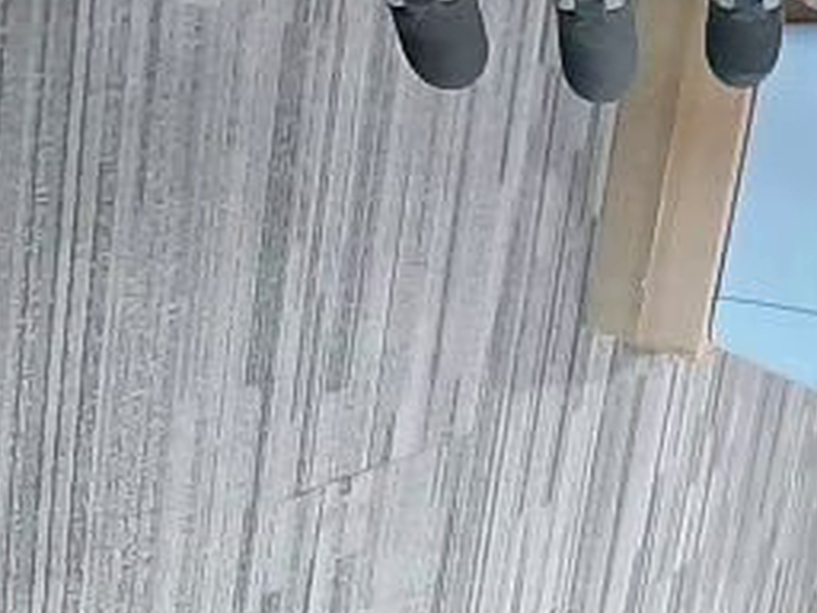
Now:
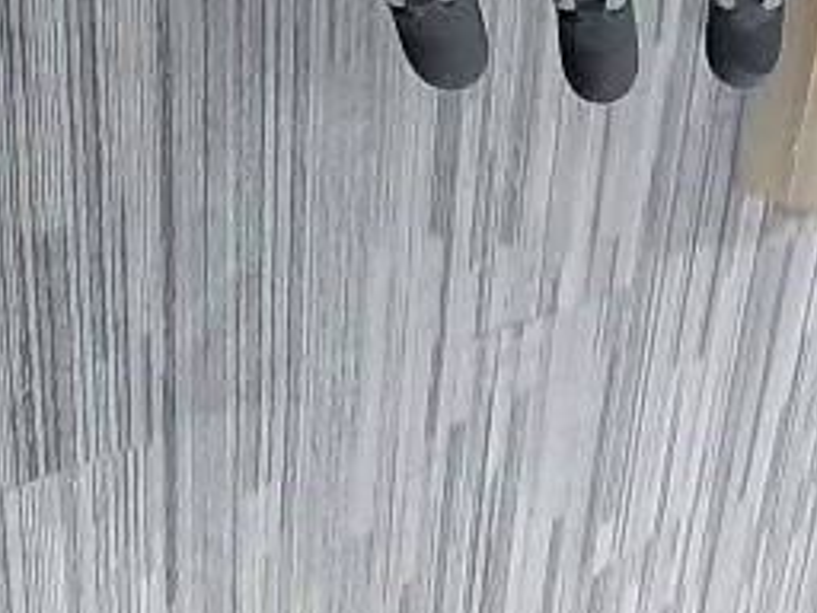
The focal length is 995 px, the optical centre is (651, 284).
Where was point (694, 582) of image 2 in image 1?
out of view
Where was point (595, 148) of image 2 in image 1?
[435, 285]
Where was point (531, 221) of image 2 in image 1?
[363, 365]
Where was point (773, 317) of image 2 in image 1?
[622, 466]
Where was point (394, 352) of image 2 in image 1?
[202, 519]
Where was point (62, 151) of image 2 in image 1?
out of view
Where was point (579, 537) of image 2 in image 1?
out of view
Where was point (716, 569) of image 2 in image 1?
out of view
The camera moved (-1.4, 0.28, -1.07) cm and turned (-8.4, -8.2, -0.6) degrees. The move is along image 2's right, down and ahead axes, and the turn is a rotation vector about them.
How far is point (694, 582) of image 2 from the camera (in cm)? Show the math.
Match in image 1: out of view, so can't triangulate
Depth ≈ 139.5 cm
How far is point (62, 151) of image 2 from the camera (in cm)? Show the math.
Match in image 1: out of view, so can't triangulate
Depth ≈ 56.8 cm
